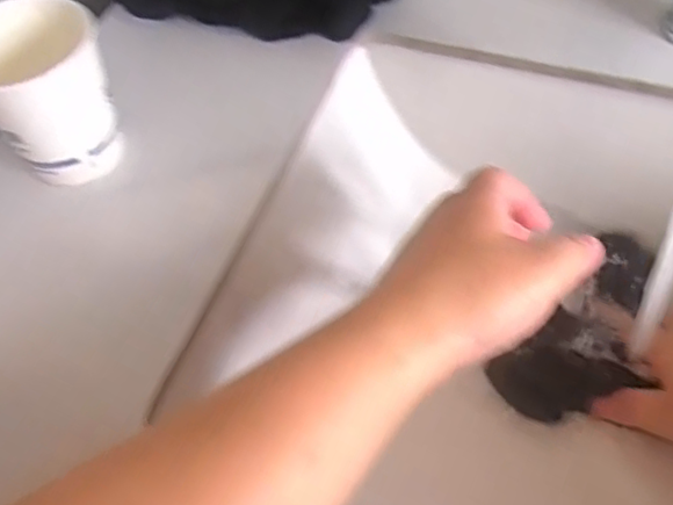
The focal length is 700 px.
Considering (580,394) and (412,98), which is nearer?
(580,394)

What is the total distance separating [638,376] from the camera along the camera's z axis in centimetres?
43.3

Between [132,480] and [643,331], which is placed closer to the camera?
[132,480]

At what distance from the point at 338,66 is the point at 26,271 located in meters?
0.227

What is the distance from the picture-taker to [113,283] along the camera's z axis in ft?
1.422

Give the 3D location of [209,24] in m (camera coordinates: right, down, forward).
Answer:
(-0.087, -0.155, 0.473)

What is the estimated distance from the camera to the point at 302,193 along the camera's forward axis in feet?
1.383

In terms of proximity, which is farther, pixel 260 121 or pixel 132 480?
pixel 260 121

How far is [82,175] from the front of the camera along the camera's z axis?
40.6cm

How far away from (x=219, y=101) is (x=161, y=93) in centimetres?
3.8

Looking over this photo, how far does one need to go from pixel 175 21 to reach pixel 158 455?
31.6cm

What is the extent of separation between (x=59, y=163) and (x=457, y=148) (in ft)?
0.927

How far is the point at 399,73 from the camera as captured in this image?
497 millimetres

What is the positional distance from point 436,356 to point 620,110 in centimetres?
29.3

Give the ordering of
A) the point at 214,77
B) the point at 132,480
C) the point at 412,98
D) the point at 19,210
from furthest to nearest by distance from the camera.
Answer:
the point at 412,98 > the point at 214,77 > the point at 19,210 > the point at 132,480

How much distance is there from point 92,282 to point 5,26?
0.496ft

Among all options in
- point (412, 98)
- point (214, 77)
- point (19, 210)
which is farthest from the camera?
point (412, 98)

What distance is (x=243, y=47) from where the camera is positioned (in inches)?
18.36

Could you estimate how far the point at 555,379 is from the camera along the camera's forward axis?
45.2 centimetres

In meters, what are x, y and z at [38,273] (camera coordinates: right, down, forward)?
(-0.169, 0.011, 0.412)

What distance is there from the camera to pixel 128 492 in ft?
0.823

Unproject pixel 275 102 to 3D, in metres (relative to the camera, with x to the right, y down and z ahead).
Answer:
(-0.039, -0.096, 0.446)

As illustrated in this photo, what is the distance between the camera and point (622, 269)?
1.572ft
